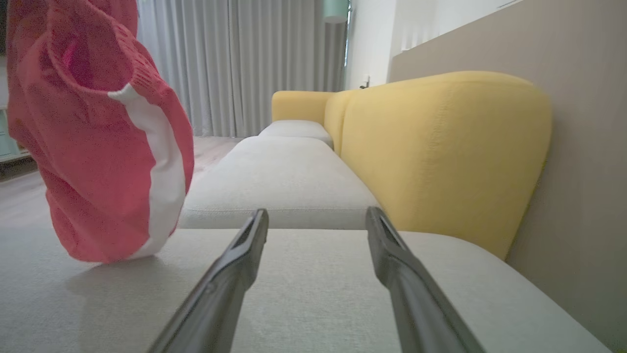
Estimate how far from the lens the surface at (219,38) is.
Roughly 3.20 m
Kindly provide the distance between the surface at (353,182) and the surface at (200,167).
Roughly 1.71 m
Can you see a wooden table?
No
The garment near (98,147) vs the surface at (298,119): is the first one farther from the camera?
No
